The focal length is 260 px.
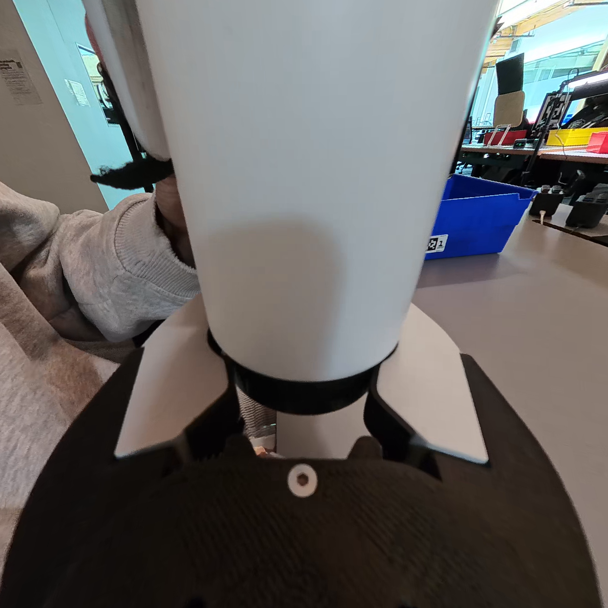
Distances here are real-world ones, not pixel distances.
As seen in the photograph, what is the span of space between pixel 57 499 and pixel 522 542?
8.9cm

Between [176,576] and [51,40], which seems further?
[51,40]

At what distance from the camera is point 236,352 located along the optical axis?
0.260 feet

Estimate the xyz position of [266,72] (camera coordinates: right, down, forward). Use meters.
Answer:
(-0.006, -0.037, 0.041)

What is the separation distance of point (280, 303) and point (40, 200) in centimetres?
33.7

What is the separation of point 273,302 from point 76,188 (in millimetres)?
4456

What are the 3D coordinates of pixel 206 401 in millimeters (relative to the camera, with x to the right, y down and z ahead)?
(-27, 26, 70)

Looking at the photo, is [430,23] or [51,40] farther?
[51,40]

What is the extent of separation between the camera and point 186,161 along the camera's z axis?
0.06 meters

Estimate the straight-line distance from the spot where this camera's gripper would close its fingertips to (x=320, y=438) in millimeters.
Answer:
122

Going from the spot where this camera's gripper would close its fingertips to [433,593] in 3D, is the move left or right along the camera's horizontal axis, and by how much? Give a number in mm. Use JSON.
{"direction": "right", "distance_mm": 20}

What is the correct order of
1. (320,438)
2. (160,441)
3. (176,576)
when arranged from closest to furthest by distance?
(176,576) < (160,441) < (320,438)

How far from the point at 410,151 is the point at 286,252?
3.2 cm

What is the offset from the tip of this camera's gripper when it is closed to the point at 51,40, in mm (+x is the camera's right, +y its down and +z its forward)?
(-2752, -2859, 2631)

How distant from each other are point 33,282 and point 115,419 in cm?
28.0

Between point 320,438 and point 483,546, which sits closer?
point 483,546

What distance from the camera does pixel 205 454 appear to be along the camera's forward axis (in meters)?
0.07

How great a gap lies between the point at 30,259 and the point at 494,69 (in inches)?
288.18

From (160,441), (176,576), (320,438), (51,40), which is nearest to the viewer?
(176,576)

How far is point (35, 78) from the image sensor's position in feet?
8.74

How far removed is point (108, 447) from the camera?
0.06 metres

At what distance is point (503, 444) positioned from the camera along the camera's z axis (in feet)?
0.20

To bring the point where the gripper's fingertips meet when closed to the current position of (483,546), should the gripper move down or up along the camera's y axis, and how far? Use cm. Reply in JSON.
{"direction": "down", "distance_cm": 4.8}

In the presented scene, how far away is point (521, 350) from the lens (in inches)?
10.26

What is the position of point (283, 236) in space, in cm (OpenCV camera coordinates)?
(-0.4, -1.5, 5.6)

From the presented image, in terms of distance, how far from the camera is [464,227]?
1.325 feet

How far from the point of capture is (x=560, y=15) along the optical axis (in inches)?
175.30
